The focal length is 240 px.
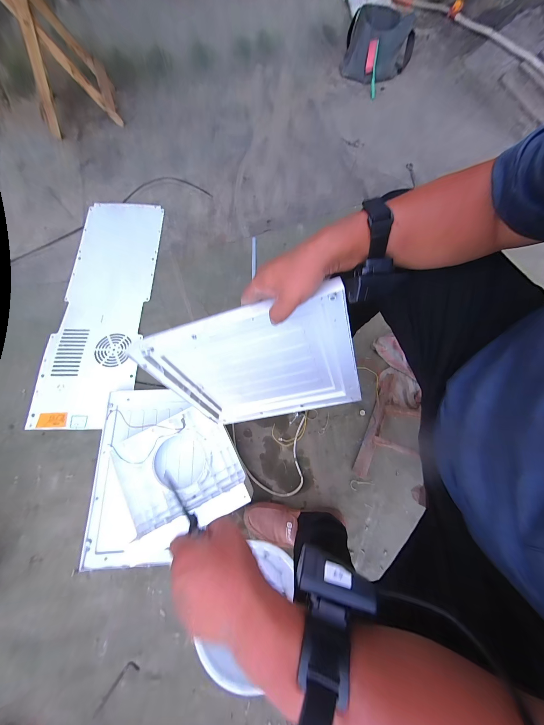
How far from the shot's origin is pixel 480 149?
1060mm

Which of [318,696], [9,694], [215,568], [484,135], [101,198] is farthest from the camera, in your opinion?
[484,135]

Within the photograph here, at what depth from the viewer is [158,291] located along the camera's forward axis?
822mm

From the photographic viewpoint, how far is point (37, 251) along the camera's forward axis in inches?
32.20

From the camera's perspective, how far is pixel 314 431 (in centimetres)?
70.4

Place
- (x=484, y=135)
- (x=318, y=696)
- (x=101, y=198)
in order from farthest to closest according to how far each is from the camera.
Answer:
1. (x=484, y=135)
2. (x=101, y=198)
3. (x=318, y=696)

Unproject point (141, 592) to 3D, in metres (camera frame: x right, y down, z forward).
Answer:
(-0.319, 0.561, 0.574)

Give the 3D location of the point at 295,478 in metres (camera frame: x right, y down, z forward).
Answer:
(0.068, 0.328, 0.664)

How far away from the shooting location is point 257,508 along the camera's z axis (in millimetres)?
608

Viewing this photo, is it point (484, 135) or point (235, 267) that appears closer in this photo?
point (235, 267)

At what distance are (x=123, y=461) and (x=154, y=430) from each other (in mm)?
108

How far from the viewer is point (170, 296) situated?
81.7cm

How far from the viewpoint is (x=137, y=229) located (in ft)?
2.893

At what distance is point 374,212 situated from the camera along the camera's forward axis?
0.853 ft

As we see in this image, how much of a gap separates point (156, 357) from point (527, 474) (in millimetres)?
466

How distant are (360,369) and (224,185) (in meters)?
0.911

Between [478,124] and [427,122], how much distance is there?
0.741ft

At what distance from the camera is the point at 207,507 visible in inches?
20.66

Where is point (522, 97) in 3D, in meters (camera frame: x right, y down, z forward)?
(1.093, -1.155, 1.025)

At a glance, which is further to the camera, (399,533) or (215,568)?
(399,533)

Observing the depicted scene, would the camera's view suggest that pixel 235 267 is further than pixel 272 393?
Yes

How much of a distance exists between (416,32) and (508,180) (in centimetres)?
168.0

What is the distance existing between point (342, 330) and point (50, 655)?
93.0 cm
